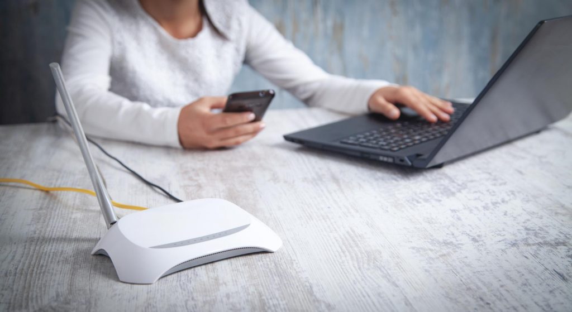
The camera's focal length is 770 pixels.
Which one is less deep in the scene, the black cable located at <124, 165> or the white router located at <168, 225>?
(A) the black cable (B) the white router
(B)

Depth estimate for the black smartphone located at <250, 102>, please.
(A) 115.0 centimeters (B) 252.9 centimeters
(A)

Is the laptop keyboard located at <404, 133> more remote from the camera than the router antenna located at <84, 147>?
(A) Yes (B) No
(A)

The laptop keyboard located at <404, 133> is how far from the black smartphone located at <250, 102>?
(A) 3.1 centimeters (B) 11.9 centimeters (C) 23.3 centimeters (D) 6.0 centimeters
(C)

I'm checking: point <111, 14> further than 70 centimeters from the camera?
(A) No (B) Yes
(B)

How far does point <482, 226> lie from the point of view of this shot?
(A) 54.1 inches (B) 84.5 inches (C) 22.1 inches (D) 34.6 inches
(D)

